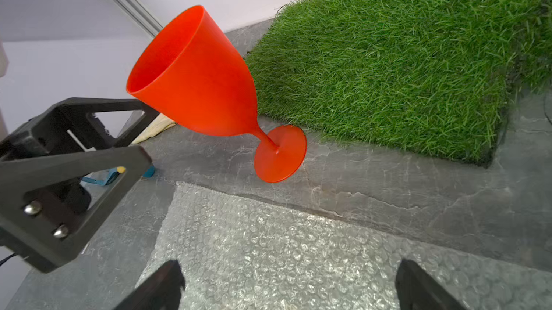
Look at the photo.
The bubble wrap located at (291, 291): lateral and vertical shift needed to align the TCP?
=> Right 0.1 inches; down 4.9 inches.
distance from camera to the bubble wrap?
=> About 8.6 inches.
